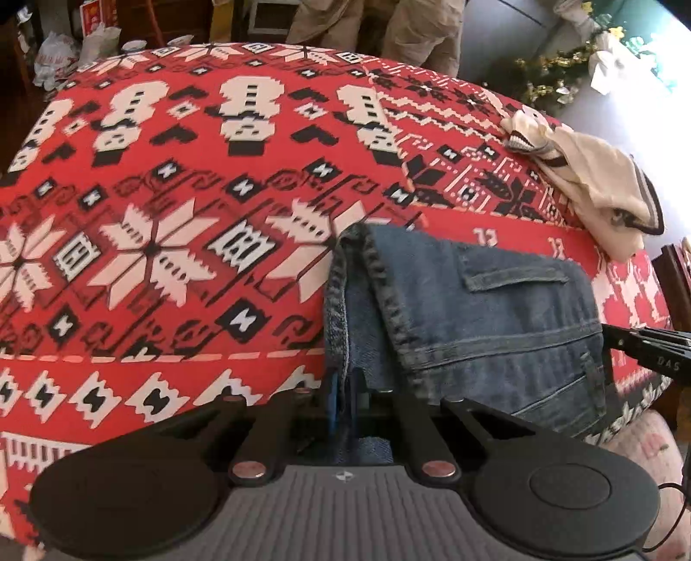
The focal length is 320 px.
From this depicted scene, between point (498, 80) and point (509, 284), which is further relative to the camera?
point (498, 80)

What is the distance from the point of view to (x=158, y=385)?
0.16 m

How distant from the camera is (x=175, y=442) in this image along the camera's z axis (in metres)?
0.07

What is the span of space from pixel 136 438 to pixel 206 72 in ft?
1.27

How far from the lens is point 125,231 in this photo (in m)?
0.19

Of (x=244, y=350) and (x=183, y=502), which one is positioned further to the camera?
(x=244, y=350)

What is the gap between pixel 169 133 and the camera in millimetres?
232

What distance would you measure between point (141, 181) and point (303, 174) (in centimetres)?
13.6

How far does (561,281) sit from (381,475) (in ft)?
0.87

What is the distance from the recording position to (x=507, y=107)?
1.416 ft

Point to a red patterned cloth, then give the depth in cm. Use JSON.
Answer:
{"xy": [172, 207], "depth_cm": 20.7}

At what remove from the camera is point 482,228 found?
28.1 cm

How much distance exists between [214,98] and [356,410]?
0.33 metres

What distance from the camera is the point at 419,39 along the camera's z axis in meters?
0.73

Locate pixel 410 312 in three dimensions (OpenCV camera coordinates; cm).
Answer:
(3.9, 0.6, 19.0)

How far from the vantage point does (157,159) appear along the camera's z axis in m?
0.22

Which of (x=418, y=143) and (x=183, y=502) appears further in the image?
(x=418, y=143)

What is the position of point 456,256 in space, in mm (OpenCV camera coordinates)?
(79, -33, 219)
